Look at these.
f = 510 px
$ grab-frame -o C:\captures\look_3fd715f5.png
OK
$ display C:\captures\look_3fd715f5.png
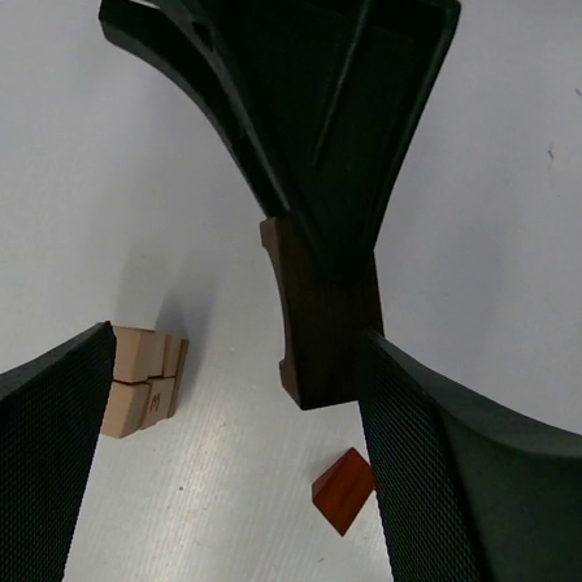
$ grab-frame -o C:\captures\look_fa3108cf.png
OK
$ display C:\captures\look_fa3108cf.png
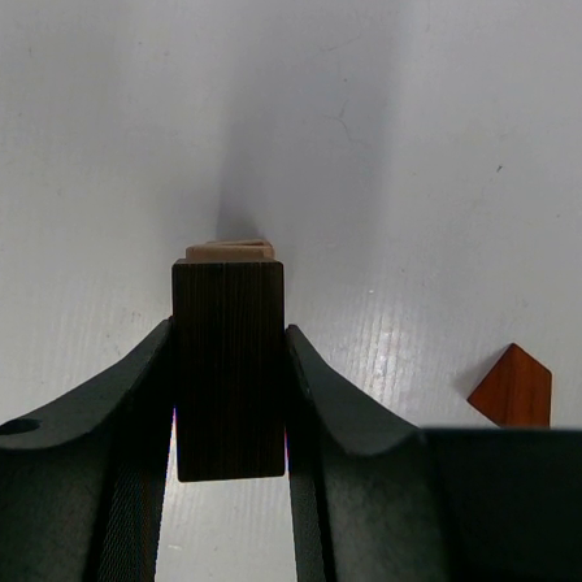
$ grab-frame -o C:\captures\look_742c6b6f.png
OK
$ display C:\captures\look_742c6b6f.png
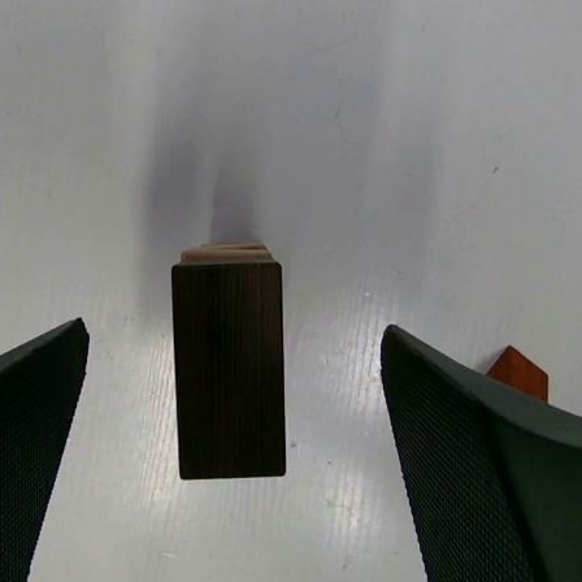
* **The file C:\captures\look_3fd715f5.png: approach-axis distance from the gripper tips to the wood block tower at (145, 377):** 3 inches
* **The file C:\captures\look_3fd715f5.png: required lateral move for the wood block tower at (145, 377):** left
